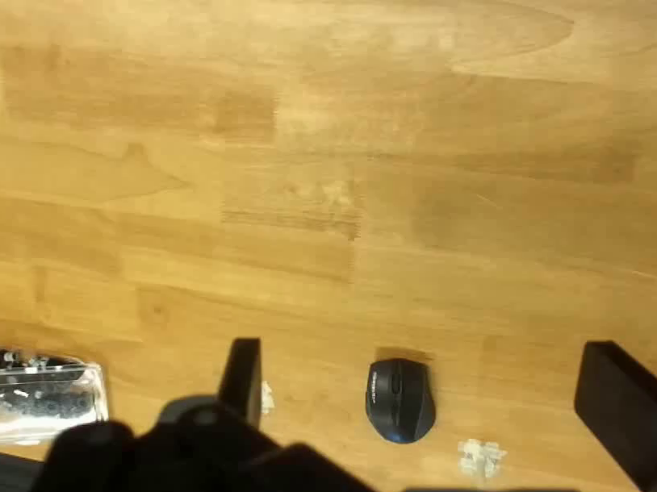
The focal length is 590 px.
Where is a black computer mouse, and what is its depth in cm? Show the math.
Pixel: (401, 408)
Edges: (392, 359), (406, 443)
Size in the image = √((406 − 392)² + (443 − 359)²) = 85 px
True size ≈ 8.9 cm
Depth = focal length × true size / size in the image = 590 × 8.9 / 85 = 61.8 cm
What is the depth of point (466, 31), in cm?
45.6
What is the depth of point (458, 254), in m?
0.537
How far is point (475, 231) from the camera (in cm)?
52.3
